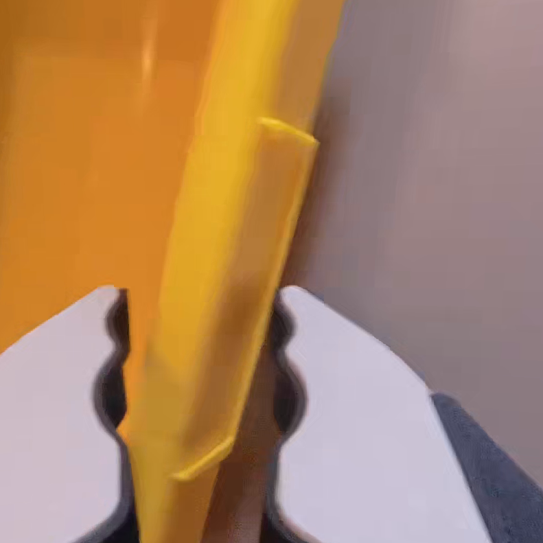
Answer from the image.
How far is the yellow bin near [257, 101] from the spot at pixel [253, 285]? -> 3.9cm
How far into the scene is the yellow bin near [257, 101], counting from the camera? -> 10.9cm
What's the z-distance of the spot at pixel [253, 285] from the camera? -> 12.5cm
